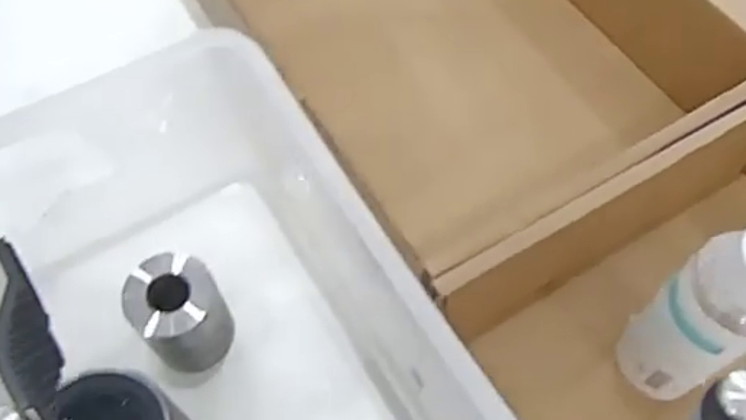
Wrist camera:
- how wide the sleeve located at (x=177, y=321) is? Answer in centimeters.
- Maybe 3.4 cm.
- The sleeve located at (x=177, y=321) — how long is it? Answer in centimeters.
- Roughly 5.6 cm at its longest.
